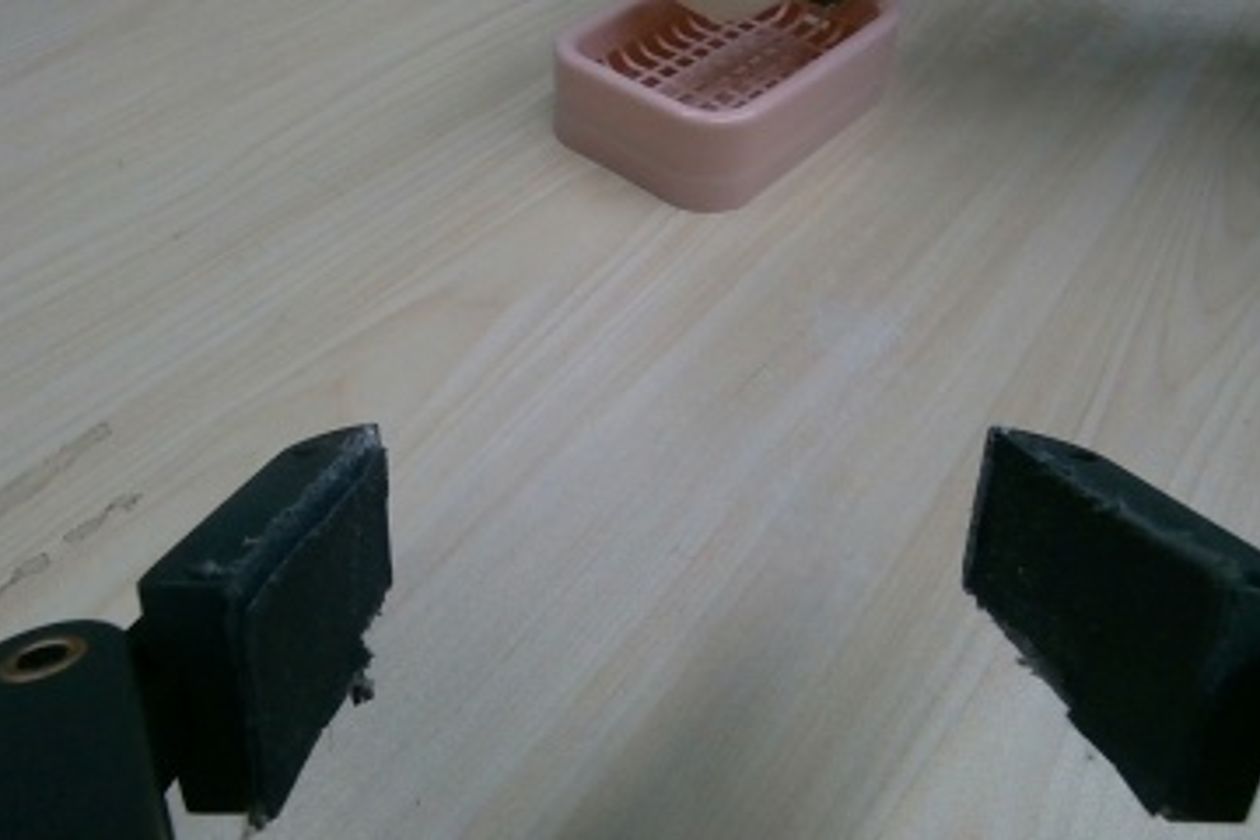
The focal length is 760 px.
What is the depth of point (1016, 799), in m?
0.158
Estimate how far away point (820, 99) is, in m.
0.268
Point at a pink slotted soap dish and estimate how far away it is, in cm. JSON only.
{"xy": [712, 134], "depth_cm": 24.4}
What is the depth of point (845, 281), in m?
0.246
